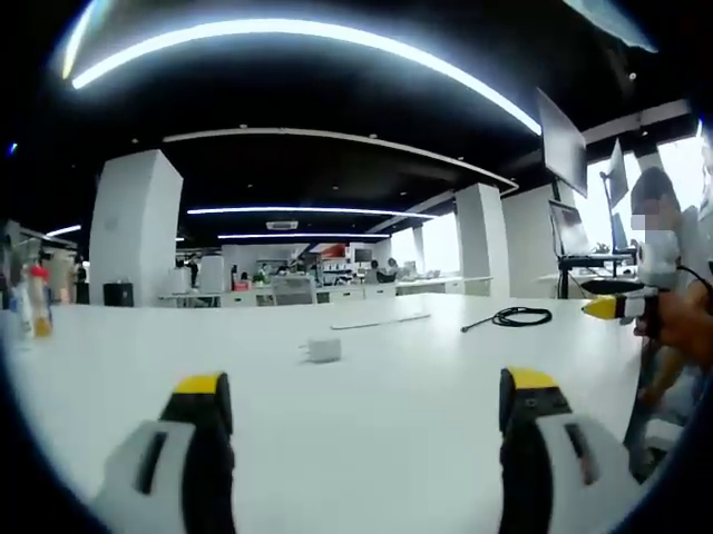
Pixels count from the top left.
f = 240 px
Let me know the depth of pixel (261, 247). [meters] 5.531 m
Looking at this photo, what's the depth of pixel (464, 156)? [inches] 132.0 in
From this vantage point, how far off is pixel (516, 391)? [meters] 0.071 m
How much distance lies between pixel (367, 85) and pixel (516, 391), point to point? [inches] 105.7 in
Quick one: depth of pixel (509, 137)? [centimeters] 266.5 cm
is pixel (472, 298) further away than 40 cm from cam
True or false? True
